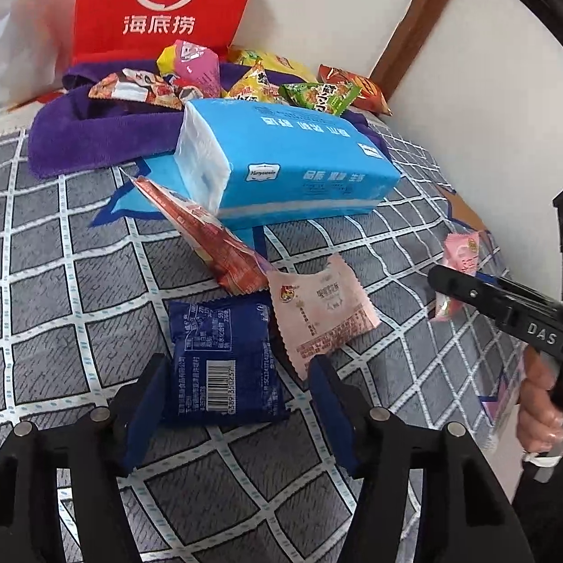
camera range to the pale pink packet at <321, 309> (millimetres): 139
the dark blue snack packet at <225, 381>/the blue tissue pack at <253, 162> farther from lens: blue tissue pack
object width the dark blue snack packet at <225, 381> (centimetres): 4.1
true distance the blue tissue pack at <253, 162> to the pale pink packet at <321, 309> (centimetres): 8.3
